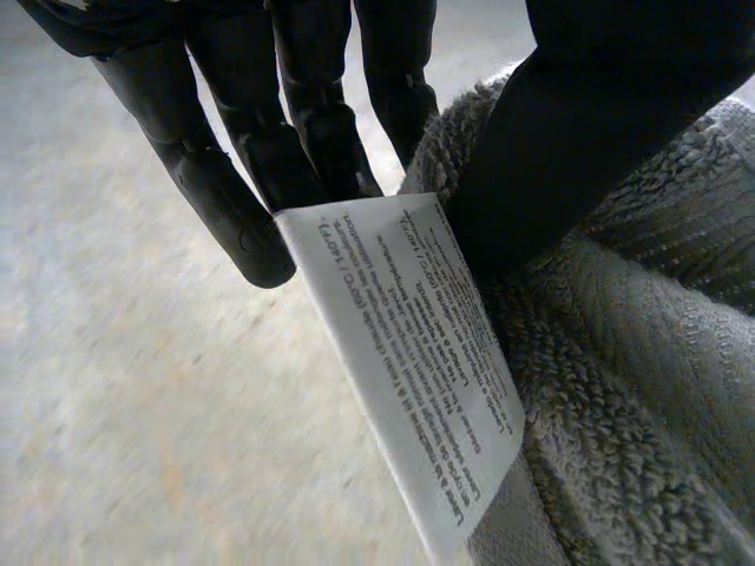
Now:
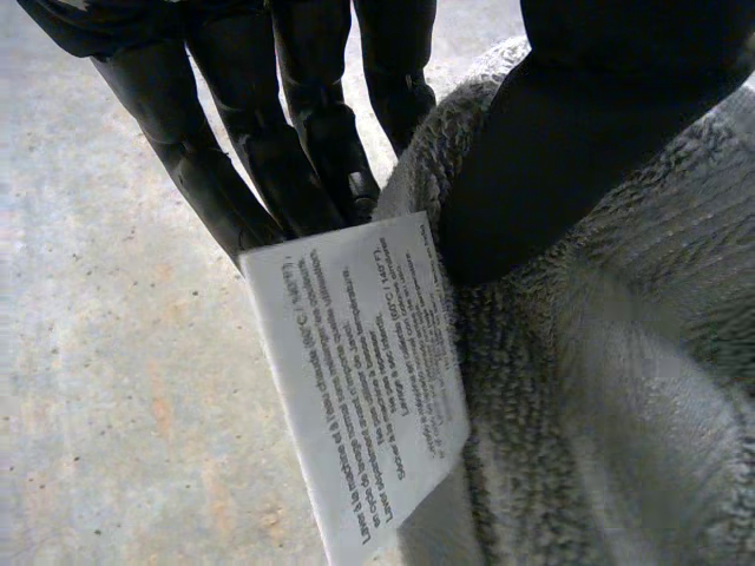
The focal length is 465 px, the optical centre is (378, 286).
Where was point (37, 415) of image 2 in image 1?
[44, 497]
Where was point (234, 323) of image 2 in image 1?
[238, 386]
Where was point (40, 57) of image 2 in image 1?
[39, 141]
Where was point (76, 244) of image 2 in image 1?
[78, 319]
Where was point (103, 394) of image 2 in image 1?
[111, 469]
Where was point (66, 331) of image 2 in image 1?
[72, 407]
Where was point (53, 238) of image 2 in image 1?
[56, 315]
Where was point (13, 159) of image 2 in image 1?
[15, 241]
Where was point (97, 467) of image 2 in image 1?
[108, 546]
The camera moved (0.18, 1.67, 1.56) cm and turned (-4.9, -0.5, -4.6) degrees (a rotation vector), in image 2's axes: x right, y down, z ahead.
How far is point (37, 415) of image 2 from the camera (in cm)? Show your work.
In image 1: (44, 497)
Lens distortion: small
Corrected for the turn = (44, 497) rotated by (4.9, 0.5, 4.6) degrees = (47, 424)
Parallax in x = 47 - 37 = 10 px
Pixels from centre = 47 - 378 = -331 px
Depth = (focal length * move right - pixels from centre * move ahead) / parallax = (465 * 0.18 - (-331) * 1.56) / 10 = (83.7 - (-516.36)) / 10 = 600.06 / 10 = 60.0 cm
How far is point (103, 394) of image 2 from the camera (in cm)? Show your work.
In image 1: (111, 469)
Lens distortion: small
Corrected for the turn = (111, 469) rotated by (4.9, 0.5, 4.6) degrees = (112, 403)
Parallax in x = 112 - 103 = 9 px, too small to triangulate
Depth ~ 61.5 cm
